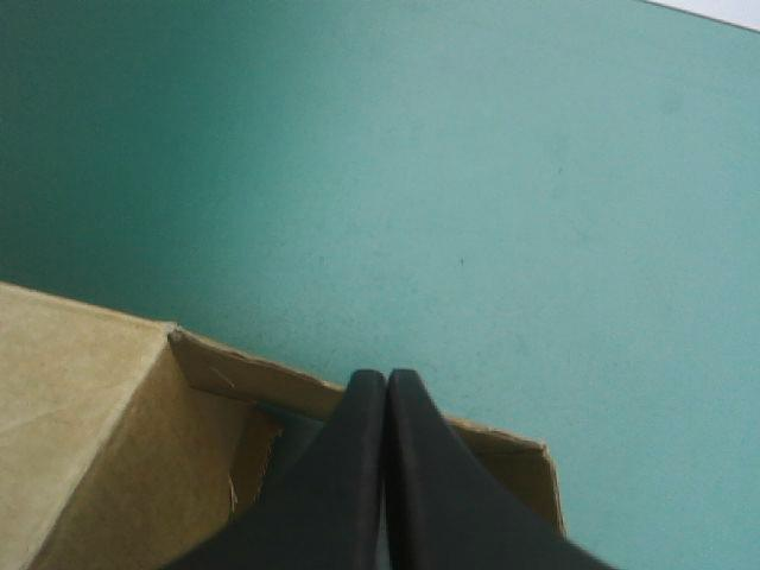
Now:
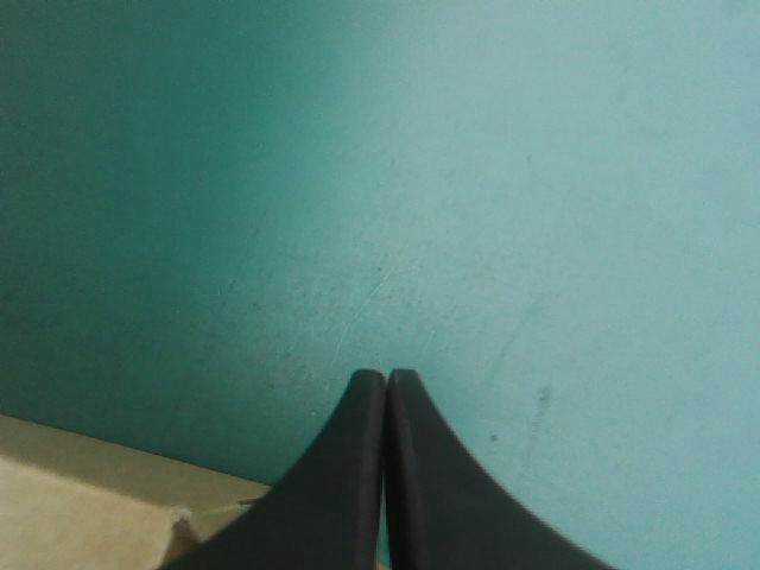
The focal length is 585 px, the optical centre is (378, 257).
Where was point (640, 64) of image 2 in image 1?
[565, 171]
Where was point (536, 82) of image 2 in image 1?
[463, 186]
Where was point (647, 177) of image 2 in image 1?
[572, 287]
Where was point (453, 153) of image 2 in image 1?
[379, 259]
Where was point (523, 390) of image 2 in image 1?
hidden
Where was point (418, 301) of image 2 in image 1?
hidden
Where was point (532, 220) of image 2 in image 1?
[459, 331]
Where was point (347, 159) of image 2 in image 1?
[268, 263]
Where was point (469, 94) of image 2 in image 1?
[397, 196]
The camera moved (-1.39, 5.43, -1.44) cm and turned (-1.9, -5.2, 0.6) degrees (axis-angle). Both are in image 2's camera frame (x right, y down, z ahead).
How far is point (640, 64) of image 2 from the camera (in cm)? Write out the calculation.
Same point in image 1: (565, 171)
Lens distortion: small
Without the rotation = (565, 171) rotated by (1.9, 5.2, -0.6) degrees = (626, 145)
Shift in y = 145 - 64 = 81 px
Pixels from centre = 145 - 257 = -112 px
Depth = (focal length × move down - pixels from centre × move ahead) / shift = (585 × 5.43 - (-112) × (-1.44)) / 81 = (3176.55 - 161.28) / 81 = 3015.27 / 81 = 37.2 cm
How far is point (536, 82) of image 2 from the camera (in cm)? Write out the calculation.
Same point in image 1: (463, 186)
Lens distortion: small
Without the rotation = (463, 186) rotated by (1.9, 5.2, -0.6) degrees = (518, 164)
Shift in y = 164 - 82 = 82 px
Pixels from centre = 164 - 257 = -93 px
Depth = (focal length × move down - pixels from centre × move ahead) / shift = (585 × 5.43 - (-93) × (-1.44)) / 82 = (3176.55 - 133.92) / 82 = 3042.63 / 82 = 37.1 cm
